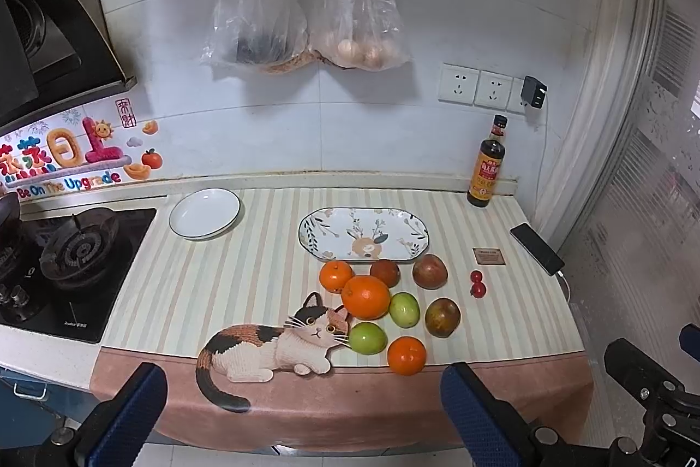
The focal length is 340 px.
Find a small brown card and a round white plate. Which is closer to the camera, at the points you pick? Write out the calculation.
Small brown card: at (488, 256), depth ≈ 65.7 cm
Round white plate: at (204, 220), depth ≈ 76.3 cm
Compare the depths: 65.7 < 76.3
Closer: small brown card
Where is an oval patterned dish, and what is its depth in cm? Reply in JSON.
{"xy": [364, 241], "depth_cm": 69.3}
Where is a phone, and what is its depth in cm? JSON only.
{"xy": [537, 256], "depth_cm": 64.0}
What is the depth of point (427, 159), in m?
0.754
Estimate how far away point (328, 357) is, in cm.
53.9
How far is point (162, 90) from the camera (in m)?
0.631
